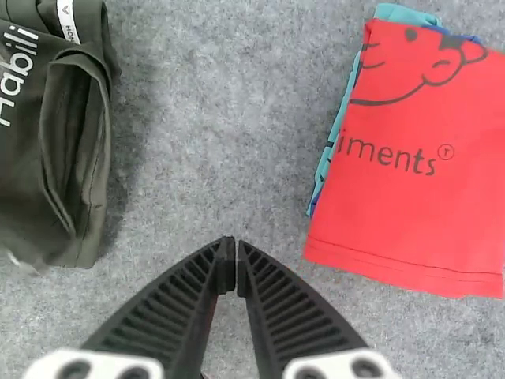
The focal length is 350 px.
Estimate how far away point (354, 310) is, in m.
0.299
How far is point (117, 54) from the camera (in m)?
0.263
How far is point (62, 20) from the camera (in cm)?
23.6
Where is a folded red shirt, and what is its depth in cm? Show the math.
Position in the image: (402, 158)
Opposite edges: (397, 286), (457, 35)
Span in the image = √((457 - 397)² + (286 - 35)²) = 258 px
Real span ≈ 17.4 cm
Depth = focal length × real span / span in the image = 350 × 17.4 / 258 = 23.6 cm
